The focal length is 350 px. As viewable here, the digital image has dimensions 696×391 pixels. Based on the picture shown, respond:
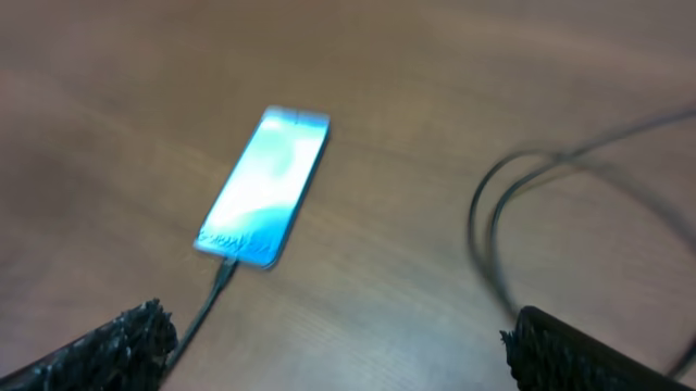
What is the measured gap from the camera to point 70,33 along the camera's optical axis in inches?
19.90

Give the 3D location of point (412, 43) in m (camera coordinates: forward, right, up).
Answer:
(0.449, 0.087, 0.192)

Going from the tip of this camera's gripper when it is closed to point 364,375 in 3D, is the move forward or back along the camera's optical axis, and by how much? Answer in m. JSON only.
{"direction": "forward", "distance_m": 0.149}

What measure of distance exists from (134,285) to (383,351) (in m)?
0.21

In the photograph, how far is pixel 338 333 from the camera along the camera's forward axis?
0.852ft

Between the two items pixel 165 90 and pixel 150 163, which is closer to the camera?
pixel 150 163

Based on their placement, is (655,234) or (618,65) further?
(618,65)

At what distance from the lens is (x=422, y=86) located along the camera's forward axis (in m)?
0.40

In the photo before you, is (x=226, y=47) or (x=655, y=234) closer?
(x=655, y=234)

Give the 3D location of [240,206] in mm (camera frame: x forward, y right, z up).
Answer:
(315, -93, -12)

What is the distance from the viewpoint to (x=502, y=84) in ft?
1.31

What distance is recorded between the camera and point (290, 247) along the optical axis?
300mm

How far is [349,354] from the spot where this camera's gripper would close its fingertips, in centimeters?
17.6

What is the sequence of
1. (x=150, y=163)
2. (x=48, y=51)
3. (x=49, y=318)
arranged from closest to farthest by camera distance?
(x=49, y=318), (x=150, y=163), (x=48, y=51)

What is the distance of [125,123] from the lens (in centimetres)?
39.5

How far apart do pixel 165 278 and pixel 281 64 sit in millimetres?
283

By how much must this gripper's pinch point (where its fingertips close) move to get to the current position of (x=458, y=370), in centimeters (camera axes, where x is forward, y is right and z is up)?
(14.7, 7.9, -8.8)

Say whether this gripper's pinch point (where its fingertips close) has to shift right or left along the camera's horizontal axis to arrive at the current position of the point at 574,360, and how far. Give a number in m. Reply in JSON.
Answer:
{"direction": "right", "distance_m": 0.047}

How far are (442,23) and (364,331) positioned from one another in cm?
40.8

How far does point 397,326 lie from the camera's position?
0.26 m

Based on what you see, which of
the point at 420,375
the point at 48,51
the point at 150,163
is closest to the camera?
the point at 420,375

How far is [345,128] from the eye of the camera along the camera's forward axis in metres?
0.37

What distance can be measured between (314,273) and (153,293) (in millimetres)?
131

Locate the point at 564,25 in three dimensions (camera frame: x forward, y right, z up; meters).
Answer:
(0.454, 0.286, 0.219)

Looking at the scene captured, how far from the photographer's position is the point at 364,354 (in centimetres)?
25.1

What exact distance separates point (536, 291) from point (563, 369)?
0.22 meters

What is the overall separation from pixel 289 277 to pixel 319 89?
226 millimetres
